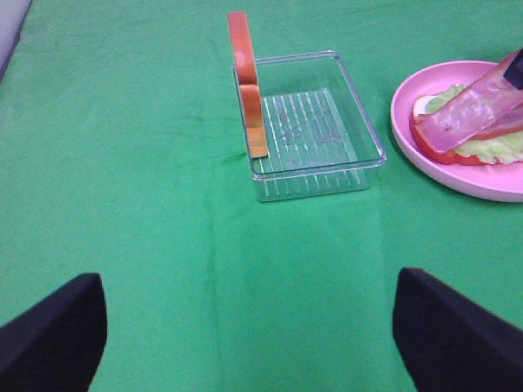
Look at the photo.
Query: How far must the end effector move forward until its tips are level with the plate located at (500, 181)?
Result: 12 inches
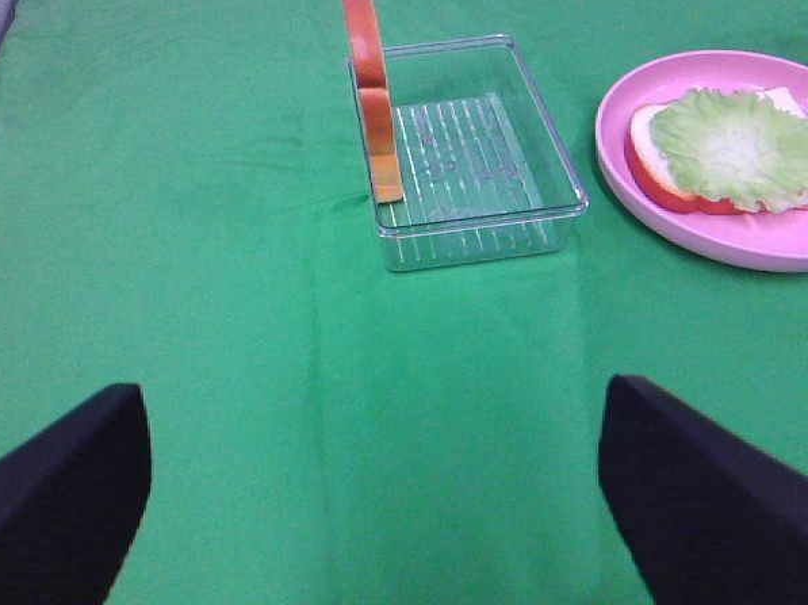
Query: How far must the end effector move forward until its tips are level with the plate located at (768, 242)?
Result: 12 inches
